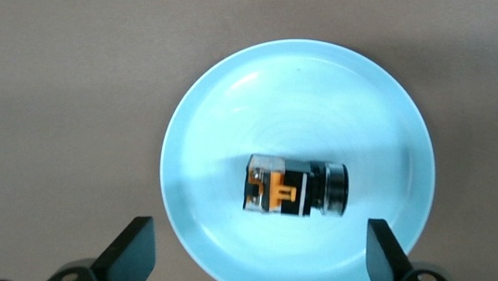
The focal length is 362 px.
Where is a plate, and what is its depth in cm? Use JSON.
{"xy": [290, 93], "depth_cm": 25.0}
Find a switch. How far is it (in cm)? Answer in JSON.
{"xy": [294, 188], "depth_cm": 22.7}
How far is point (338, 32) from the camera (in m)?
0.250
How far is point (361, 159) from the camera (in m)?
0.254
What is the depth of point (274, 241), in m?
0.266
